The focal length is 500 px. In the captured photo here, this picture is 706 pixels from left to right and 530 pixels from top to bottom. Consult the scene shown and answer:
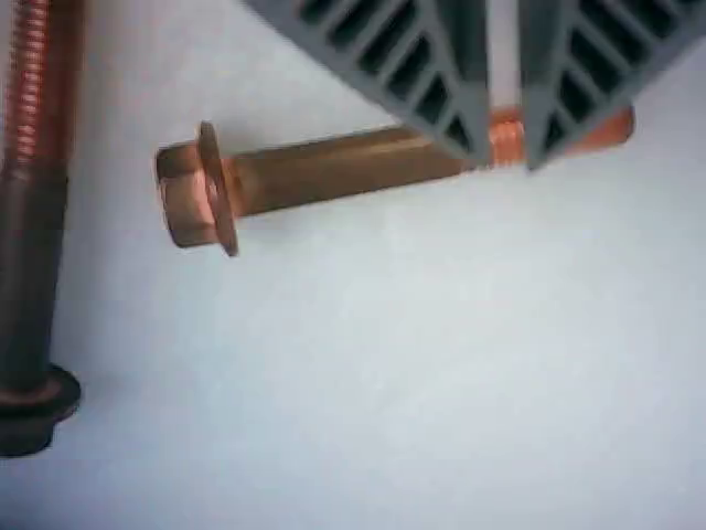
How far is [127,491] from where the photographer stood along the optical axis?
18.1 centimetres

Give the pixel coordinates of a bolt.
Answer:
(331,171)

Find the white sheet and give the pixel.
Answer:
(441, 385)
